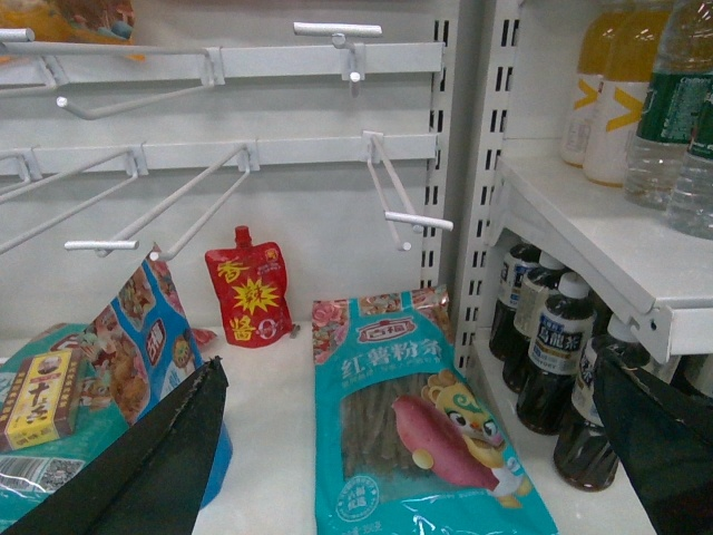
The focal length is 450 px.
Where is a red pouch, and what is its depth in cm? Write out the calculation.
Position in the image: (248, 273)
Edge pixels: (217, 295), (287, 276)
Size in the image = √((287 - 217)² + (295 - 276)²) = 73 px
Physical size ≈ 9.5 cm
Distance from the camera = focal length × physical size / size in the image = 450 × 9.5 / 73 = 58.6 cm
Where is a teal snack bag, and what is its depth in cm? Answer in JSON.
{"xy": [417, 457], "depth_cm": 41.6}
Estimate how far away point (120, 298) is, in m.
0.34
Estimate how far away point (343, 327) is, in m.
0.63
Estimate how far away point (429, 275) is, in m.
0.69
